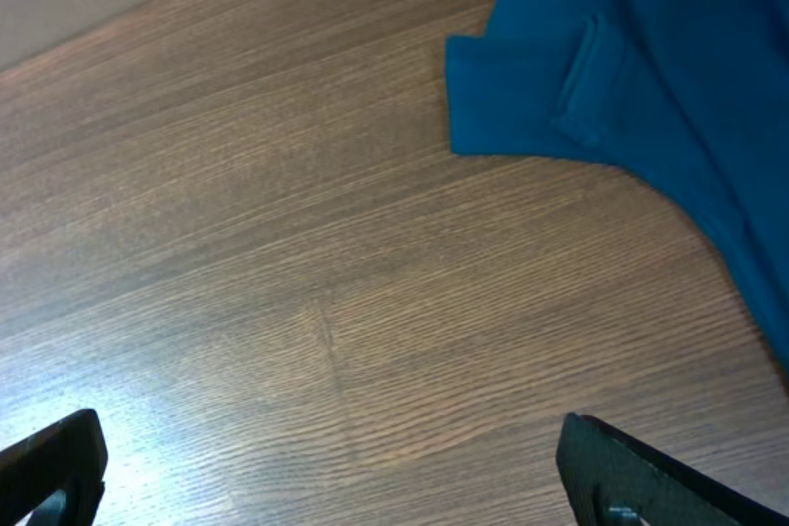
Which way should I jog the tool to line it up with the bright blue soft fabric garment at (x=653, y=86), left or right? right
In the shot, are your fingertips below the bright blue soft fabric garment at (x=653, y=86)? yes
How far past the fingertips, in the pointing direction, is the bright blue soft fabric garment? ~21.7cm
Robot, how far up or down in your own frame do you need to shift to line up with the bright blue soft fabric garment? 5.1cm up
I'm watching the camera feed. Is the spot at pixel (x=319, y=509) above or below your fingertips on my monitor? below
